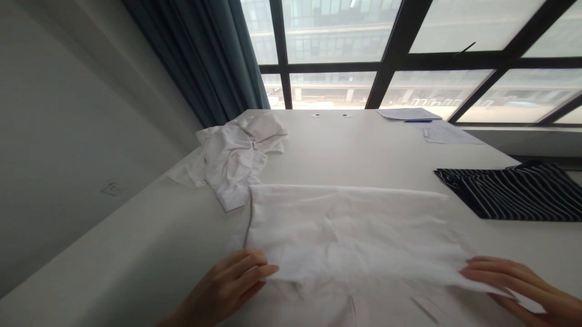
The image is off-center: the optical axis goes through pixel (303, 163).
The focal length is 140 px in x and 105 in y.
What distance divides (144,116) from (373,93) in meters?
1.909

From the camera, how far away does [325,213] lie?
336 mm

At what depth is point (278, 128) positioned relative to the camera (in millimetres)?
604

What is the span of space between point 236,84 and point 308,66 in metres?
0.600

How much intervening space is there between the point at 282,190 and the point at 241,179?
14.4cm

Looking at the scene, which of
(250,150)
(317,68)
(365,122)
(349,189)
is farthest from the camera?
(317,68)

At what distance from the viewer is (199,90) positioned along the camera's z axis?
1.110 meters

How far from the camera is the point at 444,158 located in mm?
501

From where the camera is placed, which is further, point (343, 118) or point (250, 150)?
point (343, 118)

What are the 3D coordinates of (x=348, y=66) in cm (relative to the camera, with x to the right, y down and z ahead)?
(35.8, -101.3, 112.1)

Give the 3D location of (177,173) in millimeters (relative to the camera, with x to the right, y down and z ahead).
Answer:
(-412, 47, 465)

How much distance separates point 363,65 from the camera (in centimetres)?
109.3

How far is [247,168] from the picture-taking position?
1.526 feet

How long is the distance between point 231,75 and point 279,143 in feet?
3.178

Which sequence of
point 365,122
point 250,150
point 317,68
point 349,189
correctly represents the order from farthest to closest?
point 317,68, point 365,122, point 250,150, point 349,189

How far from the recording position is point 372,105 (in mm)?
1289

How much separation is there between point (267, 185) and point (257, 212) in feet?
0.327

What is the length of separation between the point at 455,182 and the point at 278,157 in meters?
0.552

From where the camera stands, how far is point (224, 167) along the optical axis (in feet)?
1.487

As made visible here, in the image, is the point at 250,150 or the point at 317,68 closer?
the point at 250,150

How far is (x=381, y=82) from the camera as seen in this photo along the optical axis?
1124 millimetres

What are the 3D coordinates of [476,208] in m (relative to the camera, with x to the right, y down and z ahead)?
(0.424, 0.148, 0.346)
